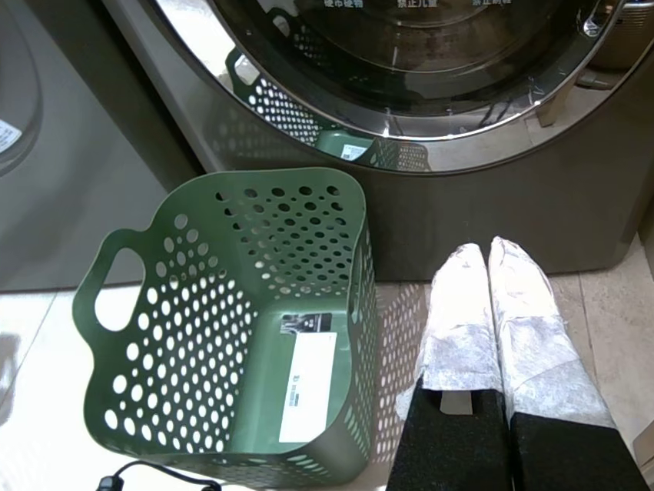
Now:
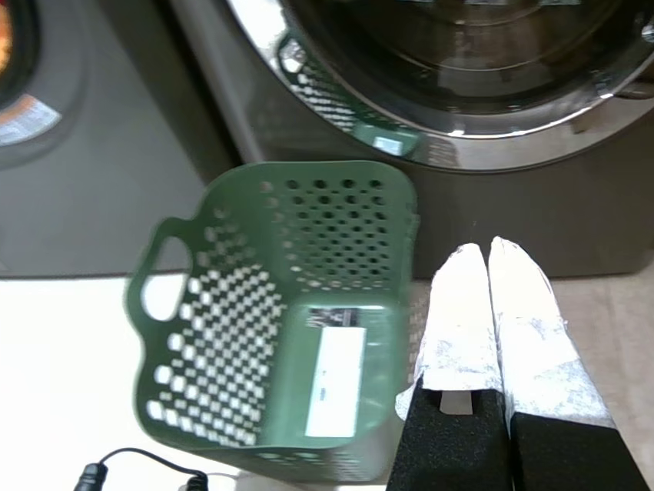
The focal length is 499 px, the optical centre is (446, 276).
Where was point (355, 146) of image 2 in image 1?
[312, 154]
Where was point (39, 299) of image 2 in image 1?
[21, 314]
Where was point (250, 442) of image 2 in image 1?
[219, 449]
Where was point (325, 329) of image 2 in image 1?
[298, 335]
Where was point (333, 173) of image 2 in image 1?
[289, 181]
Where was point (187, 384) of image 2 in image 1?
[148, 393]
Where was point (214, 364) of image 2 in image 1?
[178, 373]
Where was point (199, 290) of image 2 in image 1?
[158, 300]
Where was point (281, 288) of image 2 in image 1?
[250, 296]
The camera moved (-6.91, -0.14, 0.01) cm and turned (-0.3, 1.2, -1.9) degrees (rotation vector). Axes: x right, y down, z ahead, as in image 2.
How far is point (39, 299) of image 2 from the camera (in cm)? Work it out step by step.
Same point in image 1: (21, 314)
Lens distortion: too large to triangulate
Estimated depth: about 91.3 cm
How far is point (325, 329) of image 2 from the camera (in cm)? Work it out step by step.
Same point in image 1: (298, 335)
Lens distortion: small
With the camera's turn undone = (298, 335) rotated by (0.3, -1.2, 1.9) degrees = (285, 328)
Parallax in x = 285 - 325 = -40 px
Pixels from centre = 285 - 446 = -161 px
Depth = (focal length * move right - pixels from centre * move ahead) / parallax = (499 * (-6.91) - (-161) * 0.01) / (-40) = (-3448.09 - (-1.61)) / (-40) = -3446.48 / (-40) = 86.2 cm
